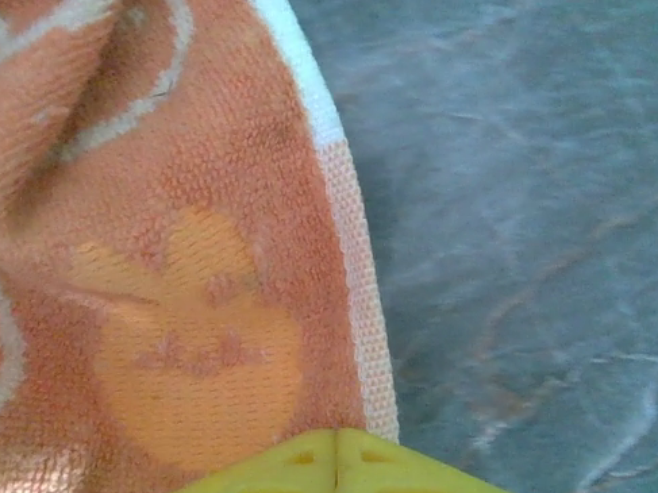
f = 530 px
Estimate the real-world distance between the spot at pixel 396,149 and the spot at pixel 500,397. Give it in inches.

Around 2.1 inches.

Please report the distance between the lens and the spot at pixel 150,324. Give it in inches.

Around 3.9 inches.

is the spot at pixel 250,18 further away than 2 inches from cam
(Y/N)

Y.

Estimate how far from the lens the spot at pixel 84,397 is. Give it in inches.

Around 3.9 inches.

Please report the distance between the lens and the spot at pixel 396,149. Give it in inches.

Around 4.1 inches.

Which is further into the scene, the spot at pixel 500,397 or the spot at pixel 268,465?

The spot at pixel 500,397.

